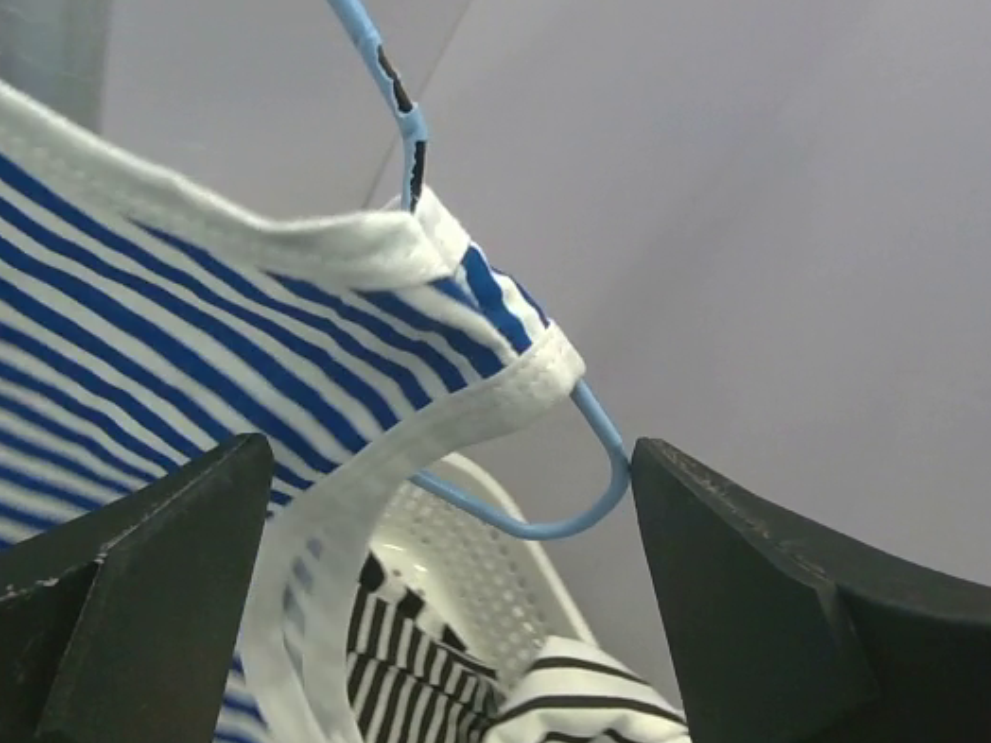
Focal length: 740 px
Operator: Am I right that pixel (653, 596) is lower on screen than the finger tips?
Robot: Yes.
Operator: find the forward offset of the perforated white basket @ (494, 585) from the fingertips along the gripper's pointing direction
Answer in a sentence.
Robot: The remaining forward travel before the fingers are even with the perforated white basket @ (494, 585) is 117 mm.
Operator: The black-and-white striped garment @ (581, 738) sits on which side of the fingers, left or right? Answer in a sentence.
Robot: For alignment with the black-and-white striped garment @ (581, 738), the direction of travel is right.
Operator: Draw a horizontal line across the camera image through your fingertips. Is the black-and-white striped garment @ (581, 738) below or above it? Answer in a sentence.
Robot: In the camera image, the black-and-white striped garment @ (581, 738) is below the fingertips.
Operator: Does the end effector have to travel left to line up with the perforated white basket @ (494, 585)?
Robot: no
